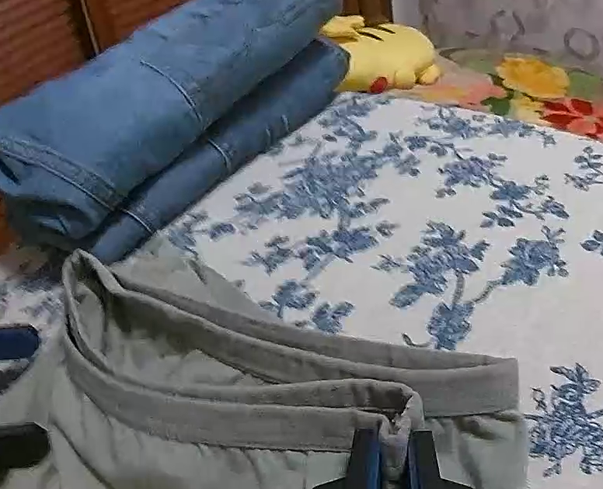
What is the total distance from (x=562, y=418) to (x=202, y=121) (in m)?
0.25

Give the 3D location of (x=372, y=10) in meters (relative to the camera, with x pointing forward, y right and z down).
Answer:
(1.305, 0.177, -0.699)

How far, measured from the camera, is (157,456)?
0.463ft

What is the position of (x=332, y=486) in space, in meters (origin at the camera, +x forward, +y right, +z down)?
(0.091, 0.005, 0.049)

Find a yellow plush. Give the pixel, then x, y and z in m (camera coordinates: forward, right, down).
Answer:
(388, 52), at (1.019, 0.176, -0.437)

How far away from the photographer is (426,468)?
91mm

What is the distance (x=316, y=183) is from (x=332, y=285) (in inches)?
3.56

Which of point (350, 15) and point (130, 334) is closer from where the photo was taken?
point (130, 334)

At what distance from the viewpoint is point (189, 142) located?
28.3cm

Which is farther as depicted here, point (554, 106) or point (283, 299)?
point (554, 106)

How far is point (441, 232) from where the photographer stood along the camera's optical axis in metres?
0.23

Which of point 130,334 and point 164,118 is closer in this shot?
point 130,334

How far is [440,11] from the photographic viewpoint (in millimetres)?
1953

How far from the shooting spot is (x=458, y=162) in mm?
274

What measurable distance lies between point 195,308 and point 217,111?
0.522 feet

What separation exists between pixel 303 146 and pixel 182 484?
24.4 cm

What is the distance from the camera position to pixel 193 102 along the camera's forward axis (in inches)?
10.73

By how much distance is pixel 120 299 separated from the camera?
0.593 feet
